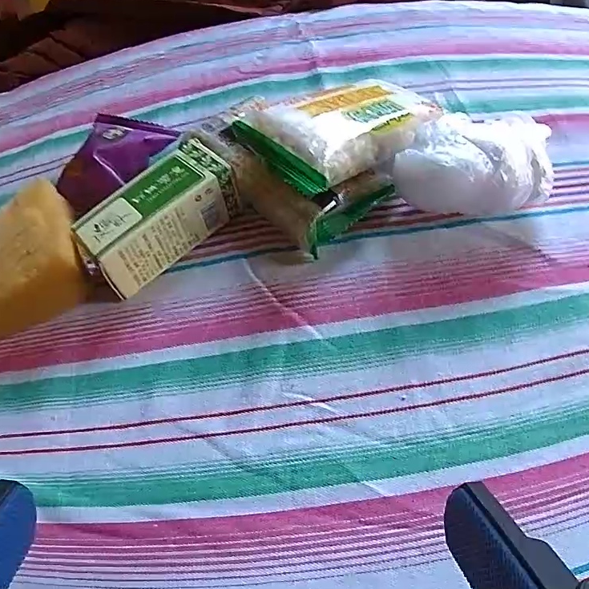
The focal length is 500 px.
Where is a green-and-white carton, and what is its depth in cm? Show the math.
Location: (158, 217)
Endpoints: (89, 273), (225, 160)
Span in pixels = √((225 − 89)² + (273 − 160)²) = 177 px
Actual span ≈ 7.6 cm
Distance from the camera = focal length × actual span ÷ span in pixels = 500 × 7.6 ÷ 177 = 21.5 cm
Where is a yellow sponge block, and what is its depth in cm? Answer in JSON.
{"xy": [18, 260], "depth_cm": 20.2}
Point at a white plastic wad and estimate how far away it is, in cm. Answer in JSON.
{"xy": [474, 163], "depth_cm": 17.1}
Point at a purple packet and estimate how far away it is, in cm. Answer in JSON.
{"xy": [114, 157], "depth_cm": 22.9}
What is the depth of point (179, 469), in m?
0.173
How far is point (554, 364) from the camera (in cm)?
16.0
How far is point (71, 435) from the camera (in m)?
0.188
